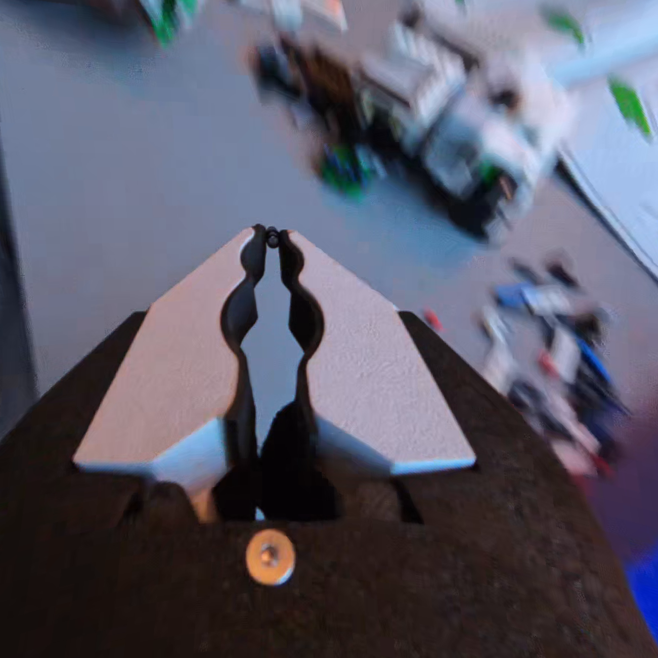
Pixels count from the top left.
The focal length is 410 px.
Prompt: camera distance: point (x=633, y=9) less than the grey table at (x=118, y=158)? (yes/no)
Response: No.

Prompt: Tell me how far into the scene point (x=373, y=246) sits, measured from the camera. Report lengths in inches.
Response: About 10.4 in.

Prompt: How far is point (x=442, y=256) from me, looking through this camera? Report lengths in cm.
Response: About 27.0 cm.

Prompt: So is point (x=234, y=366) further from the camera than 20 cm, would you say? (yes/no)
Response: No.

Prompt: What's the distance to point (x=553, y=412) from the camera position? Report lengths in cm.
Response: About 24.7 cm.

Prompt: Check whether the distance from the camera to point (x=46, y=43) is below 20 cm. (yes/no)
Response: No.

